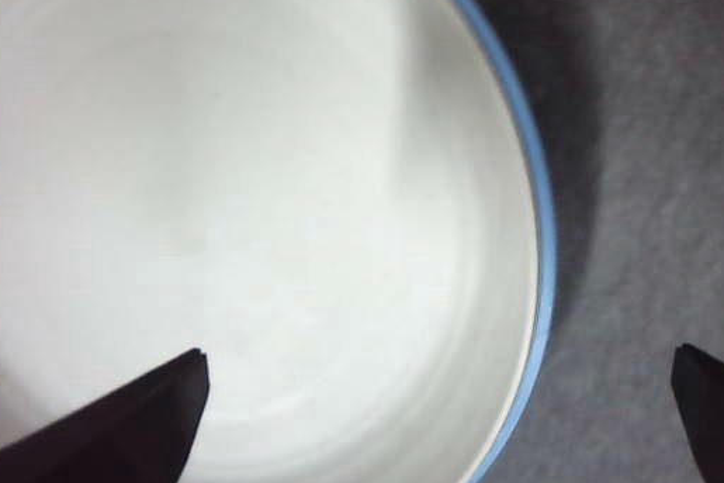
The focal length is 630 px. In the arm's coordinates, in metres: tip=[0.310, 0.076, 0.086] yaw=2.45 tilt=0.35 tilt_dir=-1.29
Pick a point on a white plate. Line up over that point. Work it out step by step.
White plate: at (262, 149)
Spot straight below the gripper: (497, 293)
Error right in the picture ≈ -0.074 m
Error up in the picture ≈ 0.036 m
Picture right, in the arm's axes = (cos(yaw), sin(yaw)) = (cos(2.45), sin(2.45)) = (-0.770, 0.638)
Picture up, in the arm's axes = (-sin(yaw), cos(yaw)) = (-0.638, -0.770)
Move = error right × picture right + error up × picture up = -0.074 × (-0.770, 0.638) + 0.036 × (-0.638, -0.770) = (0.034, -0.075) m
New position = tip + move = (0.310, 0.076) + (0.034, -0.075) = (0.344, 0.001) m
Distance to move = √(0.034² + (-0.075)²) = 0.082 m
Already lined up (within 0.02 m)? 0.082 ≥ 0.02, so no
